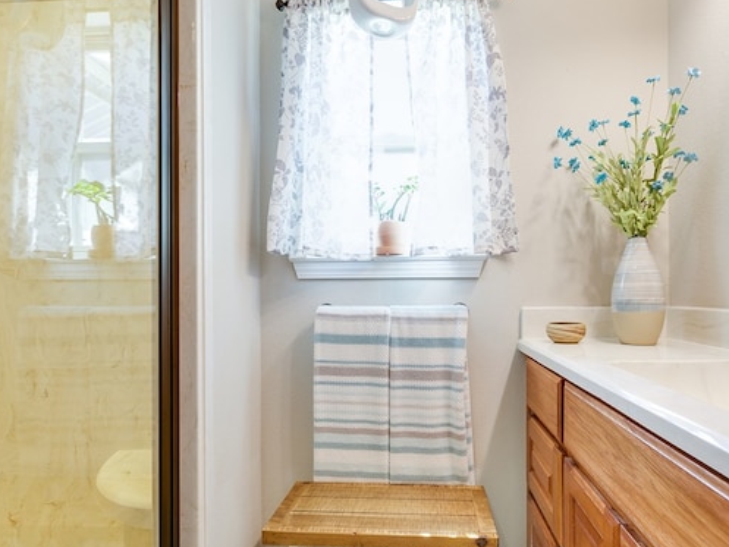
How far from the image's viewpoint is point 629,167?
56.1 inches

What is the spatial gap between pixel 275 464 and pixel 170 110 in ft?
3.96

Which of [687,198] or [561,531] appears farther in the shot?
[687,198]

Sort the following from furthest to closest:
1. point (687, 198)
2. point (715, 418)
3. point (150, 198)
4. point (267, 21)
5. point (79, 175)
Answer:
point (267, 21) → point (687, 198) → point (150, 198) → point (79, 175) → point (715, 418)

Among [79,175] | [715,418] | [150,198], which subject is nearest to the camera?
[715,418]

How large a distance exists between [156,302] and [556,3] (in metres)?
1.64

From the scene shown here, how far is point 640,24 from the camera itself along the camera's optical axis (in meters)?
1.57

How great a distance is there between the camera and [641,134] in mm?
1556

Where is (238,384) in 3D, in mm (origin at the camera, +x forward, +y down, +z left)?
(1481, 352, 392)

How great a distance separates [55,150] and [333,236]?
0.80 meters

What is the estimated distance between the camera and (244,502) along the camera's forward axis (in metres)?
1.52

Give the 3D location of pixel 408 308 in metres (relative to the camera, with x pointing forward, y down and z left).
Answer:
(1.55, 0.12, -0.15)

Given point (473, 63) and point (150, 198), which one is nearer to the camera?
point (150, 198)

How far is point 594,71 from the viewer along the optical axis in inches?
62.5

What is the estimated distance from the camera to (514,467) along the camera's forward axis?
5.17ft

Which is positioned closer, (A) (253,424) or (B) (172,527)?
(B) (172,527)

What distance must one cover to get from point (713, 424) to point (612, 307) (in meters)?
0.98

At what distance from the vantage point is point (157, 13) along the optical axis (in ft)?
4.03

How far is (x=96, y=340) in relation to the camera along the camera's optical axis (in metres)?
1.05

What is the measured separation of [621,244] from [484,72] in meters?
0.76

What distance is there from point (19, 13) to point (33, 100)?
149mm

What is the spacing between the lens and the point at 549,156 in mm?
1601

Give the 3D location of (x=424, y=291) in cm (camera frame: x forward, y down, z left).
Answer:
(163, 6, -22)
